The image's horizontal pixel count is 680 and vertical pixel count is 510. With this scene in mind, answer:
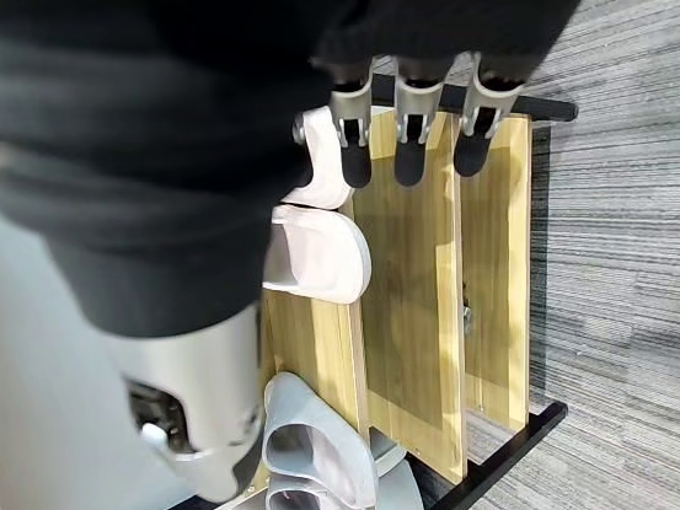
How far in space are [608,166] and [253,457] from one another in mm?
680

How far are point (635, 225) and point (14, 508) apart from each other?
0.884 meters

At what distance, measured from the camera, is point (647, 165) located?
0.546 m

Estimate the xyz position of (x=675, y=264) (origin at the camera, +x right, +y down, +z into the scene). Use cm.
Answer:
(46.9, 1.4, 54.1)

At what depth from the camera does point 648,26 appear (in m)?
0.515

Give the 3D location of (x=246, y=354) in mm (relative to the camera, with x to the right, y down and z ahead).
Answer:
(-16, 17, 66)

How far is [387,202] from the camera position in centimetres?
54.7

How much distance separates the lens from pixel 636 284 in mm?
582

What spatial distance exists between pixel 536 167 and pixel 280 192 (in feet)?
2.341

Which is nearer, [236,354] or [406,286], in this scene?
[236,354]

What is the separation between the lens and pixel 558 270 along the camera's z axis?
66.8cm

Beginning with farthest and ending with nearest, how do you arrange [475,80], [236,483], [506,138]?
[506,138] > [475,80] > [236,483]

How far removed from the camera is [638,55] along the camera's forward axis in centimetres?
53.0

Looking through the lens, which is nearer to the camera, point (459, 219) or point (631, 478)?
point (459, 219)

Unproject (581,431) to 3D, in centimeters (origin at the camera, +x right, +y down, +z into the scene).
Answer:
(42.5, 31.3, 68.1)

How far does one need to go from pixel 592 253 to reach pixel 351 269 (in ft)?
1.569

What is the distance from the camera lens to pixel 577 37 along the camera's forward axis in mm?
584

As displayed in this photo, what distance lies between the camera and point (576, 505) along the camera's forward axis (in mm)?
705

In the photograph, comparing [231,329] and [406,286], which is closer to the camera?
[231,329]

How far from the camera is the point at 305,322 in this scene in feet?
1.604

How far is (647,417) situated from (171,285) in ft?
2.547

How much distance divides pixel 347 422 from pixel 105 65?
1.494 ft

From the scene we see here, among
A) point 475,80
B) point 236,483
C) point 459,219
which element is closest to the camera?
point 236,483
